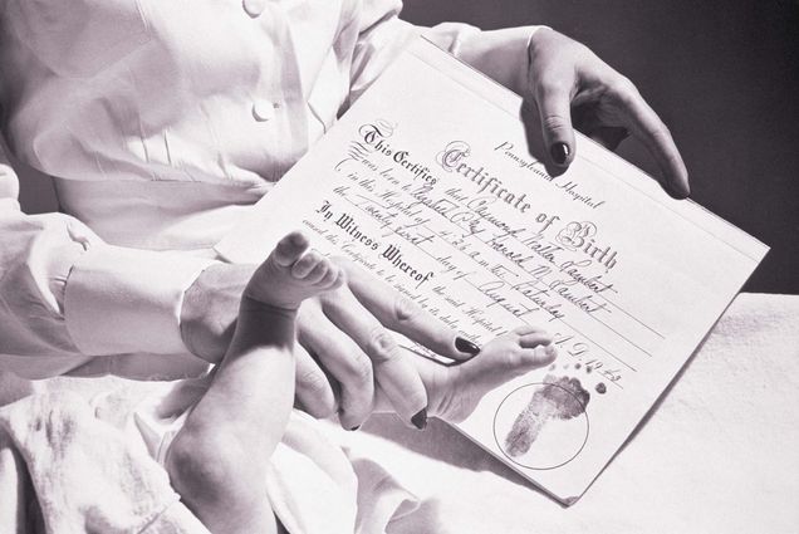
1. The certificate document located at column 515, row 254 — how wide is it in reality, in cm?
24.5 centimetres
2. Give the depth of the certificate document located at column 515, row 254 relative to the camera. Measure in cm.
82.3 centimetres
